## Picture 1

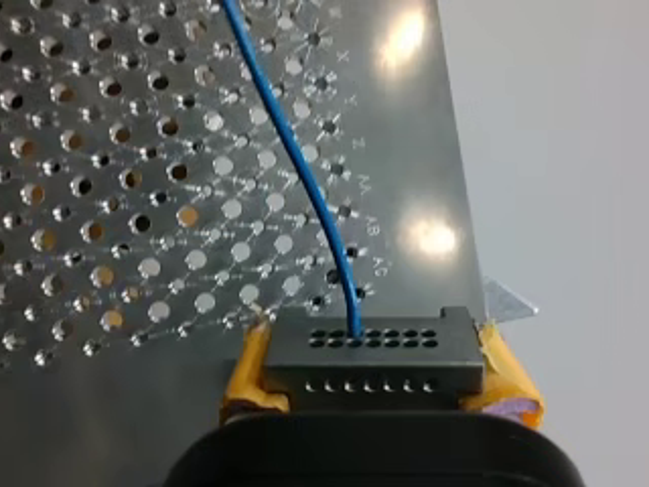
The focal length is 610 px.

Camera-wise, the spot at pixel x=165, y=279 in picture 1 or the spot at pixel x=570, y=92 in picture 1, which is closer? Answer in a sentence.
The spot at pixel x=165, y=279 in picture 1 is closer.
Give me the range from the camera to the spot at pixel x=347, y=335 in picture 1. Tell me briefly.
Close to 0.125 m.
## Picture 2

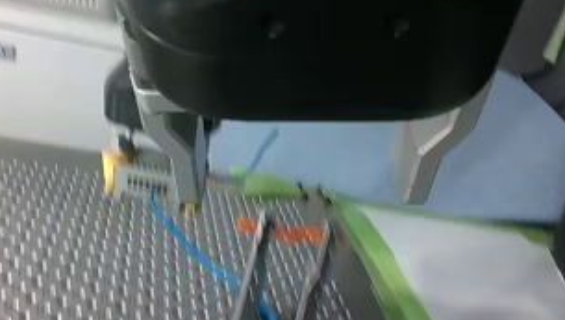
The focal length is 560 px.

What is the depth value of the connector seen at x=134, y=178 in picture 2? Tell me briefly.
Somewhere near 0.354 m.
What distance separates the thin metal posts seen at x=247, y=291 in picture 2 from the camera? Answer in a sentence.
I'd say 0.206 m.
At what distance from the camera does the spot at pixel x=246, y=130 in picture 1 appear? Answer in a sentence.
I'd estimate 0.279 m.
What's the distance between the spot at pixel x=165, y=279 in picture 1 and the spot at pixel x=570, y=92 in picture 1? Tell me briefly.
About 0.227 m.
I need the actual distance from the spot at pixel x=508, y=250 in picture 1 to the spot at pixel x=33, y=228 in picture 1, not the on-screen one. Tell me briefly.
Best guess: 0.227 m.
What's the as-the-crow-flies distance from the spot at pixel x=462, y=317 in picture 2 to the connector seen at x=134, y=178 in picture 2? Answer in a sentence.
They're about 0.329 m apart.
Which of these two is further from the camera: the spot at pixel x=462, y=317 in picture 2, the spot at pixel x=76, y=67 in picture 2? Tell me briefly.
Looks like the spot at pixel x=76, y=67 in picture 2.
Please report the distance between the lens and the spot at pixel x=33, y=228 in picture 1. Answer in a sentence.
The spot at pixel x=33, y=228 in picture 1 sits about 0.269 m away.
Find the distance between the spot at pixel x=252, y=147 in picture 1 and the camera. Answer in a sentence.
I'd say 0.279 m.
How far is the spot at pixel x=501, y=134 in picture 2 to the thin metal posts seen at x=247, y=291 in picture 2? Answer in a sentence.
I get 0.878 m.
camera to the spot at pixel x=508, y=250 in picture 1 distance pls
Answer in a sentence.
That's 0.319 m.
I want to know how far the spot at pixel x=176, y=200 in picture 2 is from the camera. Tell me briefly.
Approximately 0.355 m.
